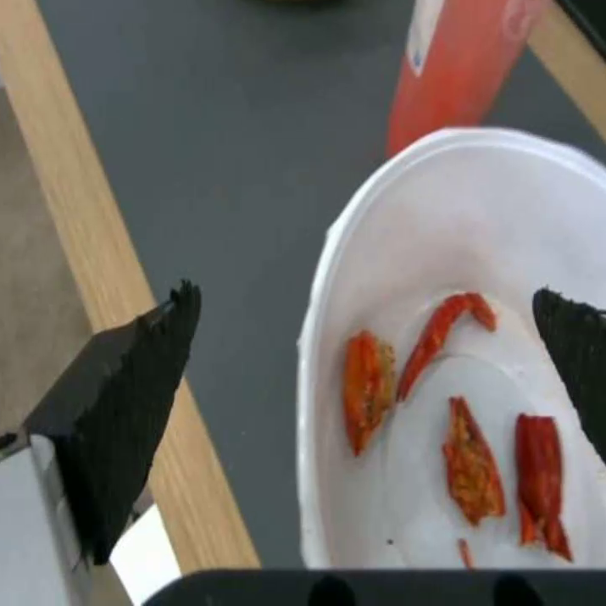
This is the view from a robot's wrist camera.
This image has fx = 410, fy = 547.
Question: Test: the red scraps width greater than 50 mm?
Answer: No.

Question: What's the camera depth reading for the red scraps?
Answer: The camera is 260 mm from the red scraps.

